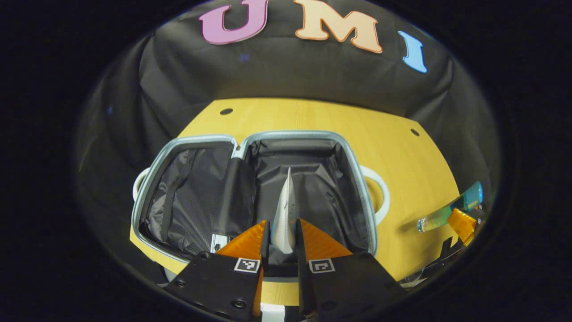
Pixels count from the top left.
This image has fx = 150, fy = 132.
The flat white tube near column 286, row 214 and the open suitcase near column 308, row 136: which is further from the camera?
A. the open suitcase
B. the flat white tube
A.
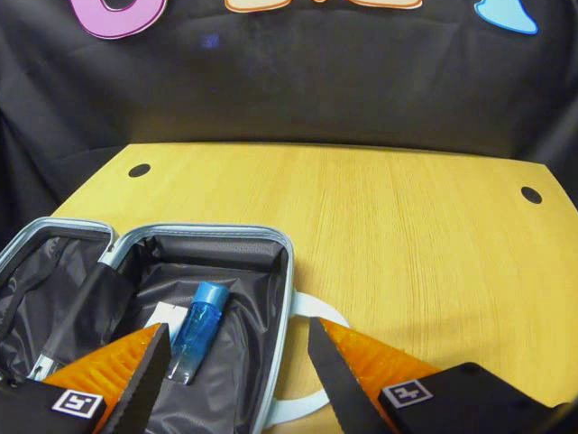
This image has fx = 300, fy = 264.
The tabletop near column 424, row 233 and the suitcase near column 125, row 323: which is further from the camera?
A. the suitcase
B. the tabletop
B.
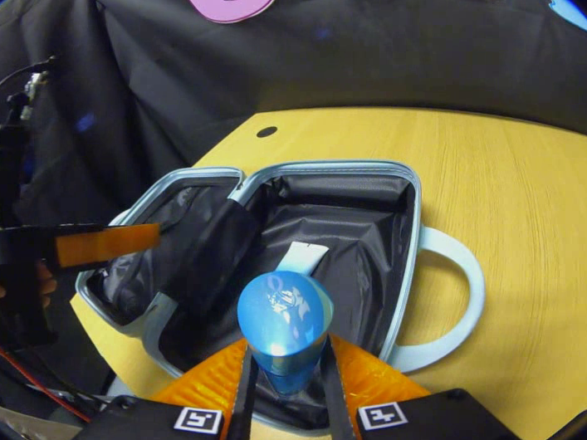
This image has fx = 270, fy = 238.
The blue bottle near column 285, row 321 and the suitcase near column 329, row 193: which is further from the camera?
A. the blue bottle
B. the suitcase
B.
